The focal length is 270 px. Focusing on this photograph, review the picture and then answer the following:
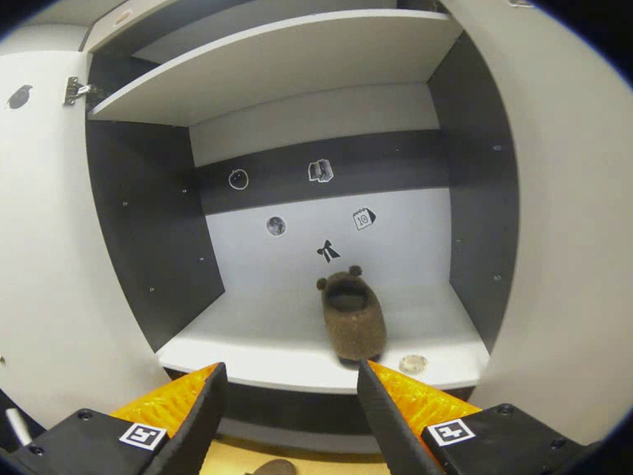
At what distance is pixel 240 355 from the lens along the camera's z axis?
1.073 feet

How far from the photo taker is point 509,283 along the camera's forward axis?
209 mm

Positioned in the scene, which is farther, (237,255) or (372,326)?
(237,255)

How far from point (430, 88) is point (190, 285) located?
62.6 centimetres

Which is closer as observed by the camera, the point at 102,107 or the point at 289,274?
the point at 102,107

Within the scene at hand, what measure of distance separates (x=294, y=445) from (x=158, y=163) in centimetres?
62.0

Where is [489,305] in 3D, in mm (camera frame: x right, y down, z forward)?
(211, 86, 263)

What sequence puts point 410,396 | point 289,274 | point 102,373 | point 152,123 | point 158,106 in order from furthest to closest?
point 289,274
point 152,123
point 158,106
point 102,373
point 410,396

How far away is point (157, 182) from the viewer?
413mm

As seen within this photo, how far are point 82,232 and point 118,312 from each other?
13.9cm

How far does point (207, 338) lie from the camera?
38.1cm

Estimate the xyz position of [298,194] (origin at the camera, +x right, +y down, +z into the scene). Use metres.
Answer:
(-0.034, -0.094, 0.507)

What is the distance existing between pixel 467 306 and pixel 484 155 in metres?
0.25

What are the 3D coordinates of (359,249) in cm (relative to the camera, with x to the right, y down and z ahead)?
(8.4, 2.6, 51.4)

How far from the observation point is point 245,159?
50.4 cm

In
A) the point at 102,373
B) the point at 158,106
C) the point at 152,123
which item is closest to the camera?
the point at 102,373

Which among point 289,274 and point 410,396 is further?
point 289,274

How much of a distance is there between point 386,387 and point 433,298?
36.6 centimetres

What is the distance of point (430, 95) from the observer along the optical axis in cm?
39.7

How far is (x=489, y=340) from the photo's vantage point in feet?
0.80

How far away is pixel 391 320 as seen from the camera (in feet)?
1.25

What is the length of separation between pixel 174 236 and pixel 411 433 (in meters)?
0.49

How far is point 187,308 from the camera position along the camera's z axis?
44.6 cm
